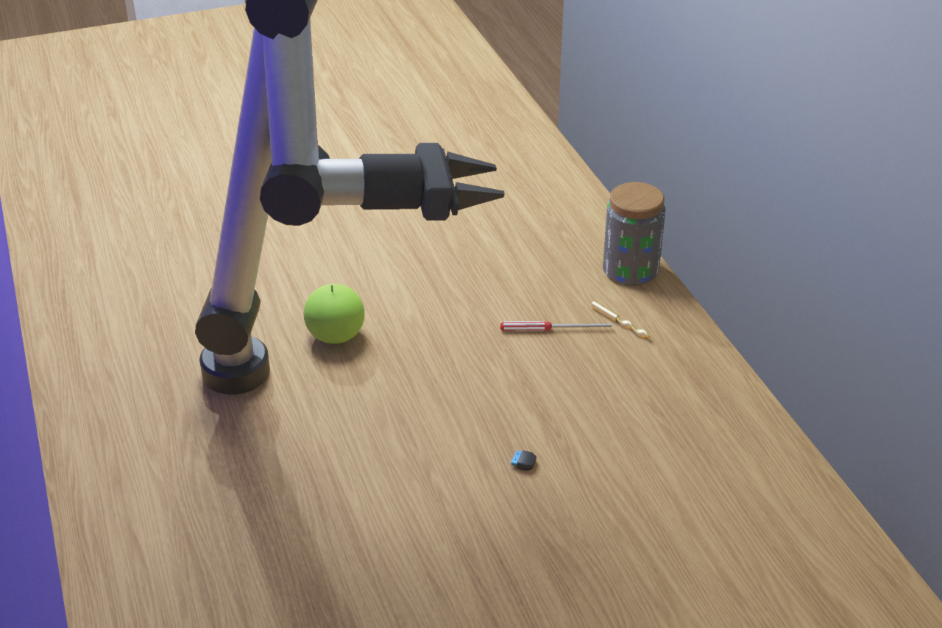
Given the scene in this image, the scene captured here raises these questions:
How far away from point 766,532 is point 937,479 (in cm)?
51.4

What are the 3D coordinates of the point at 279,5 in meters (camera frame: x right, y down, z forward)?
(-0.194, -0.313, 1.363)

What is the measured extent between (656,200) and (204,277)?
0.64 metres

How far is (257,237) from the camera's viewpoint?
1.57m

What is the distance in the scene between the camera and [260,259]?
1926 millimetres

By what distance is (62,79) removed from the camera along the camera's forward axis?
92.63 inches

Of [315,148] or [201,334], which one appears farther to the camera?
[201,334]

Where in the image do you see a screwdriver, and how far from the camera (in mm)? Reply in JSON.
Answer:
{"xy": [540, 326], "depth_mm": 1789}

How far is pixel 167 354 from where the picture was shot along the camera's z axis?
1.76 m

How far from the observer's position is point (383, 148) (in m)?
2.17

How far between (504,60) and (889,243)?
222.2 centimetres

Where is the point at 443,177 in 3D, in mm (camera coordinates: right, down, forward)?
(-30, -148, 1461)

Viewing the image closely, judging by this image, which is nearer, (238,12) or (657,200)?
(657,200)

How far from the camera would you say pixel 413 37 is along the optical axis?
2475 millimetres

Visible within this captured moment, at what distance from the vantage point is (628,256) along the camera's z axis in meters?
1.84

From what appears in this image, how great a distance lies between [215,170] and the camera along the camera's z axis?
2.12 metres

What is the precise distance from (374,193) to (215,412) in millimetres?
398

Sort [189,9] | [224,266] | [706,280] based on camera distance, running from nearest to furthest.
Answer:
[224,266] < [706,280] < [189,9]
